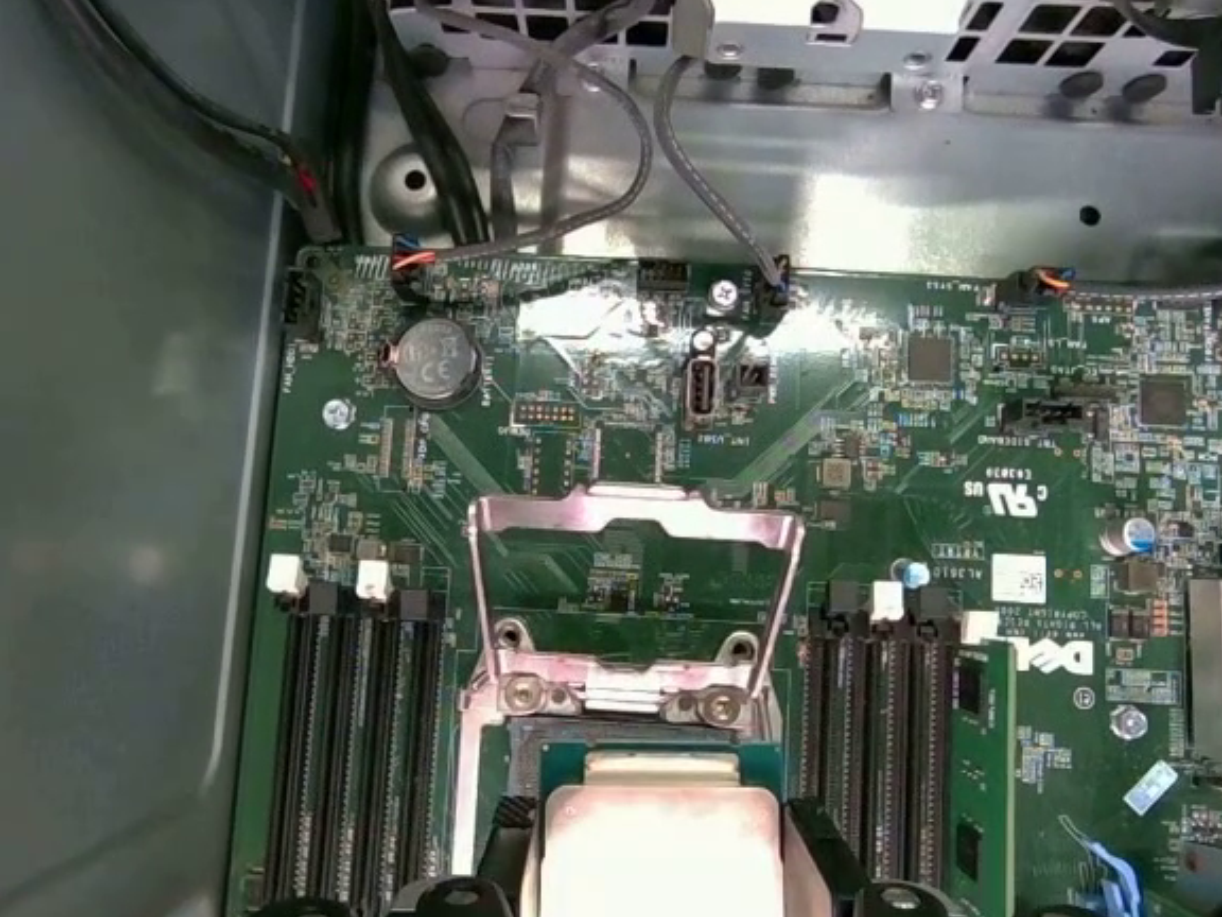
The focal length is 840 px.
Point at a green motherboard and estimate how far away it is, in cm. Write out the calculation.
Position in the image: (970, 451)
Edges: (262, 582), (1186, 629)
Size in the image = √((1186 - 262)² + (629 - 582)²) = 925 px
True size ≈ 21.7 cm
Depth = focal length · true size / size in the image = 840 · 21.7 / 925 = 19.7 cm
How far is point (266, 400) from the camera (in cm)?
20.9
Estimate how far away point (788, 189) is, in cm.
22.8
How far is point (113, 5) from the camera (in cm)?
14.2
